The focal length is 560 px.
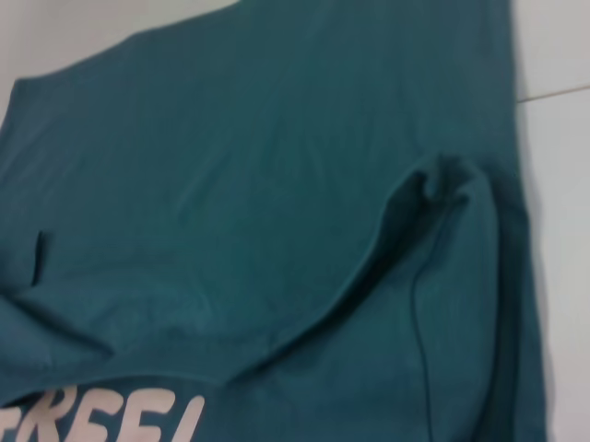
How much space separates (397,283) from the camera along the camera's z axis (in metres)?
0.29

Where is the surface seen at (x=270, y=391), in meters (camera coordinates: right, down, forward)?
(-0.016, 0.090, 0.298)

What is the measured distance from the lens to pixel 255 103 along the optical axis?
43.2 centimetres

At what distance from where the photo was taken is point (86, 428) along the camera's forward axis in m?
0.34

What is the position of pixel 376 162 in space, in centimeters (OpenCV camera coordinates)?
(4.7, -3.8, 34.6)

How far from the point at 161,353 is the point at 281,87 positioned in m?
0.21

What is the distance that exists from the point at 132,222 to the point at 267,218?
123 mm

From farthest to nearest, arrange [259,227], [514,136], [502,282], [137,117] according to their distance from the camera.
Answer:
[137,117] > [259,227] > [514,136] > [502,282]

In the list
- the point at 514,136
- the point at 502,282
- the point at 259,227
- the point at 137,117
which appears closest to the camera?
the point at 502,282

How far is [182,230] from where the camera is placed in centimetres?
39.5

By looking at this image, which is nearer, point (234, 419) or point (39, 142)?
point (234, 419)

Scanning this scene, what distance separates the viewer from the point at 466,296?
0.858ft

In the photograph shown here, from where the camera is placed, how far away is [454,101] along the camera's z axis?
0.34m

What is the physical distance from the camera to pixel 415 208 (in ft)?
0.95

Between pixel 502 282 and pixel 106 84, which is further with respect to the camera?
pixel 106 84

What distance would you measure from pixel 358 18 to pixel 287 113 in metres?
0.09

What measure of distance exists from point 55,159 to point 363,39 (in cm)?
30.8

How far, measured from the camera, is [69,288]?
418 millimetres

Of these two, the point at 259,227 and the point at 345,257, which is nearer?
the point at 345,257

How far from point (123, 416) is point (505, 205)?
24.9 centimetres

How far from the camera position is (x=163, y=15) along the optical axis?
0.57m

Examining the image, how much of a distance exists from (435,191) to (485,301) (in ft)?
0.20

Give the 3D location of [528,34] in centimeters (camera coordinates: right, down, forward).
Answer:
(13.8, -11.5, 34.3)
